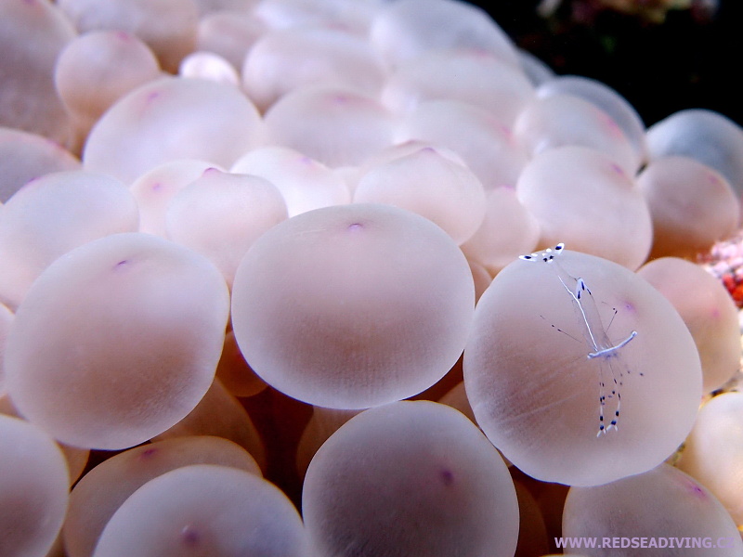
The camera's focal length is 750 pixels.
For this image, determine the depth of the transparent shrimp. I need it in cm. A rough figure will do. Leave out the unit. 8
